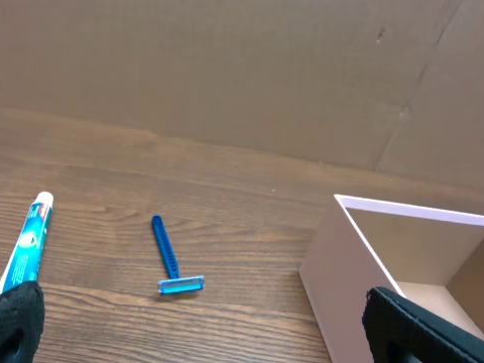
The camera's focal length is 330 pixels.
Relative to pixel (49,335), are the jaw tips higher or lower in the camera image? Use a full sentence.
The jaw tips are higher in the camera image.

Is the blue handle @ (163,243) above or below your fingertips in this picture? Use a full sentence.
The blue handle @ (163,243) appears above the fingertips in the picture.

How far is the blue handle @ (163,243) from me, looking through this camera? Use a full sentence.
From the lens, the blue handle @ (163,243) is about 0.351 meters away.

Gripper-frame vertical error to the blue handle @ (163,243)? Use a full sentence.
The up/down move of the end effector in its own frame that lines it up with the blue handle @ (163,243) is 0.140 meters down.

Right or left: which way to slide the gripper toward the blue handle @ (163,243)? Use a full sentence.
Compared with the jaws, the blue handle @ (163,243) is off to the left.

